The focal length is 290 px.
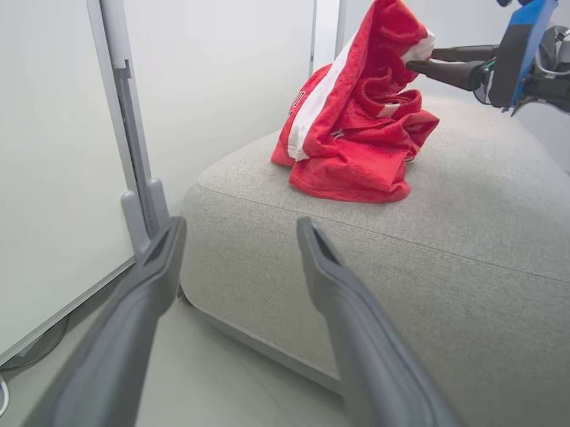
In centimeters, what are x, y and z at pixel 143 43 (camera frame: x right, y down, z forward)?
(-28.7, -34.9, 54.9)

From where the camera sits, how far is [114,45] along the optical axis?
1.639 ft

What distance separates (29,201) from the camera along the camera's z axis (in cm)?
42.1

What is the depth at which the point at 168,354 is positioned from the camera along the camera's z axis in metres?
0.542

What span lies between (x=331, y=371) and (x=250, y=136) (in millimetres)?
838

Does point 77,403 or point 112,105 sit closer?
point 77,403

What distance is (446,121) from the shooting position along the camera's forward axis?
611 millimetres

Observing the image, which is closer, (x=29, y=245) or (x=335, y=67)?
(x=335, y=67)

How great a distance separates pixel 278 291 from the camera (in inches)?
15.05

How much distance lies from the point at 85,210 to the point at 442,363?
603 millimetres

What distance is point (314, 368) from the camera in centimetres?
41.3

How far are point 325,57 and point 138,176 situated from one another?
1084 mm

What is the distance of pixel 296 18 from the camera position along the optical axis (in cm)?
115.5

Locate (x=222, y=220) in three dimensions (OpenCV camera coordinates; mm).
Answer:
(-85, 9, 396)

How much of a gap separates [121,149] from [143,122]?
0.082 metres

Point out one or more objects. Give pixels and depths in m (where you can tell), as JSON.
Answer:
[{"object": "upright grey post", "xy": [126, 120], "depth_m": 0.568}, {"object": "white cable", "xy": [5, 399]}, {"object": "bracket", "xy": [146, 210], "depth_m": 0.679}]

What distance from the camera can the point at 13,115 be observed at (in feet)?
1.222
